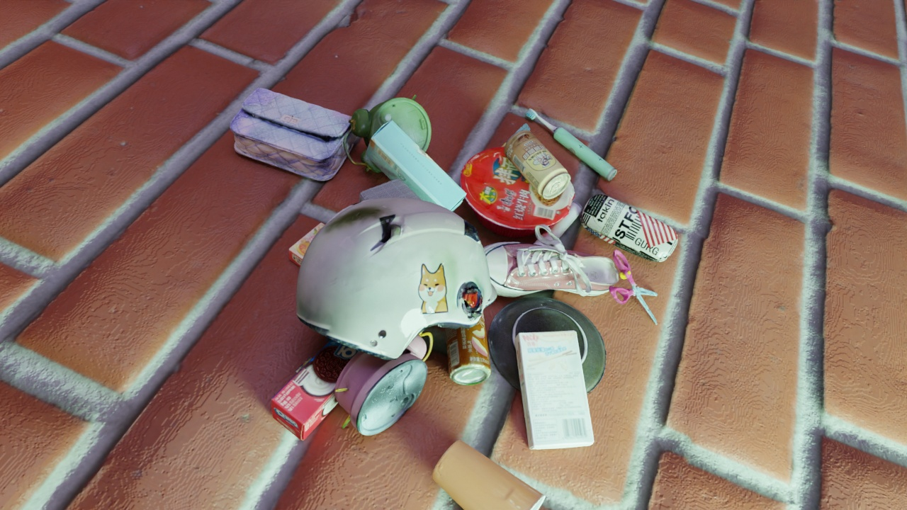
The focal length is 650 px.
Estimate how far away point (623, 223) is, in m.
1.071
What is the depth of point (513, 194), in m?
1.071
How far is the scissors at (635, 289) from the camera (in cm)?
100.7
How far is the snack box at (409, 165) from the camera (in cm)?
105.5
